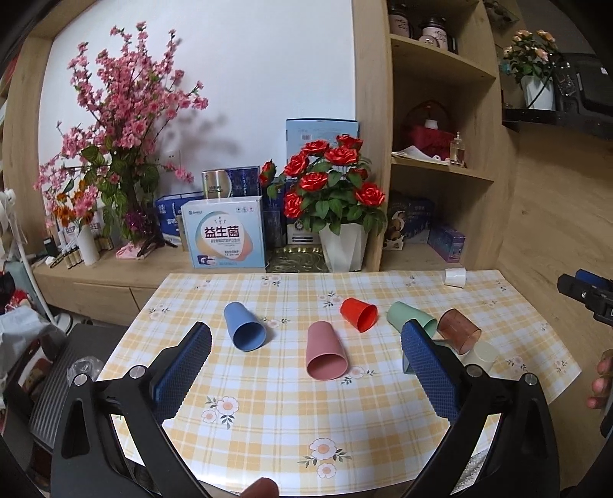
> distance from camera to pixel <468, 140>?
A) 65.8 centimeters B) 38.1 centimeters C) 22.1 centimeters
A
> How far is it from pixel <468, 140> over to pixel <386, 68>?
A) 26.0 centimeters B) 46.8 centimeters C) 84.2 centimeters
B
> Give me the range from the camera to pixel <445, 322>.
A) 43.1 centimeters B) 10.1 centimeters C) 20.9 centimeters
A
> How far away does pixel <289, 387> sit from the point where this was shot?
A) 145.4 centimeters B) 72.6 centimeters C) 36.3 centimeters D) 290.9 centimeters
C
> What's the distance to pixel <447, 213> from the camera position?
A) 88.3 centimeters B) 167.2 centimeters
A
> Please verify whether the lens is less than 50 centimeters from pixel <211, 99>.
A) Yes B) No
B
